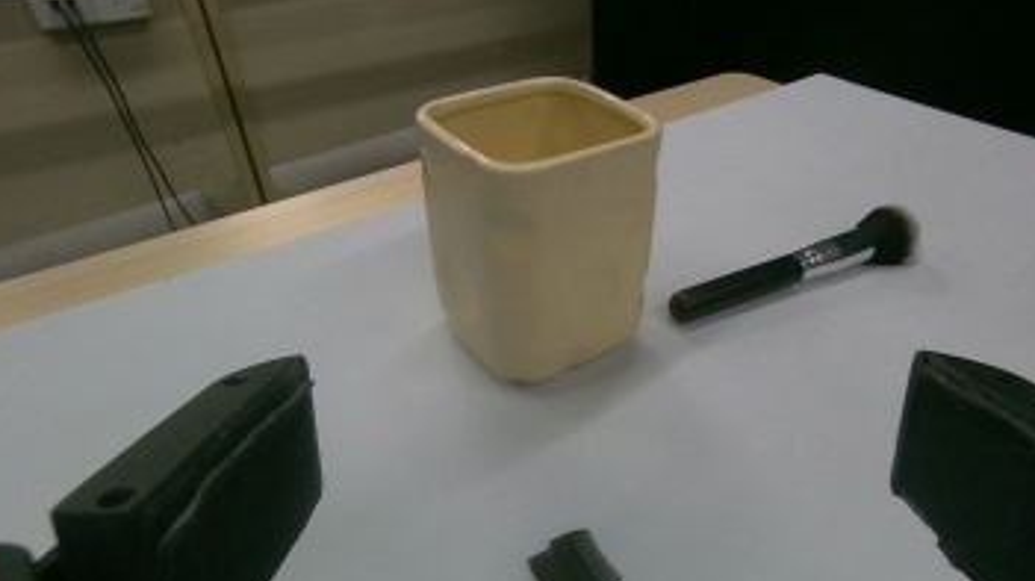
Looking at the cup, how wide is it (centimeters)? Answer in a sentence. My estimate is 9.5cm.
